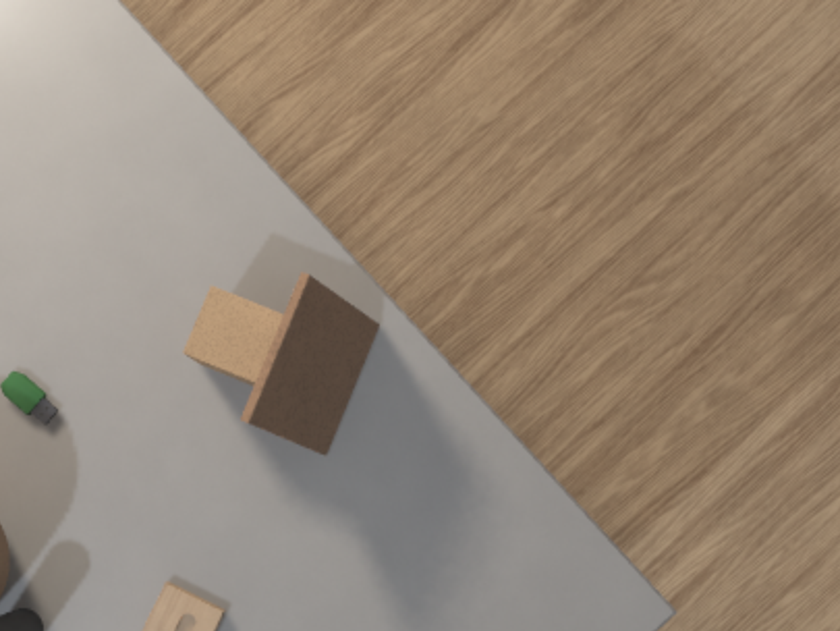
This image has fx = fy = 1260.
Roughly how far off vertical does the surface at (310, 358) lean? 24°.
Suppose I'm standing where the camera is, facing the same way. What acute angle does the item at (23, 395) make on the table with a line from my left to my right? 40°.
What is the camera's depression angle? 82°.
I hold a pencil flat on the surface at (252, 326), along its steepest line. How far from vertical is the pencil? 90°.
